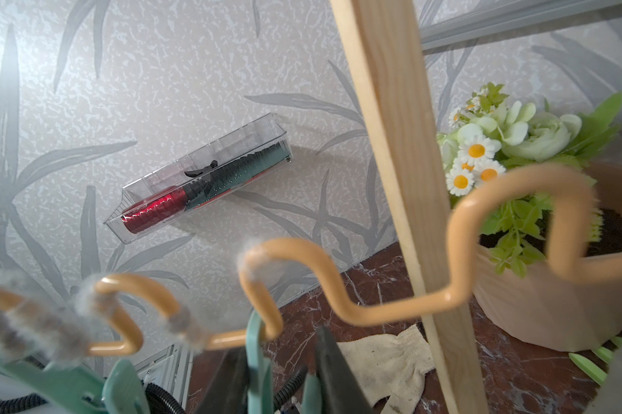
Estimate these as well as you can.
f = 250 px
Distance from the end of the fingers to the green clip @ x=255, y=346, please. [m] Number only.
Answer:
0.020
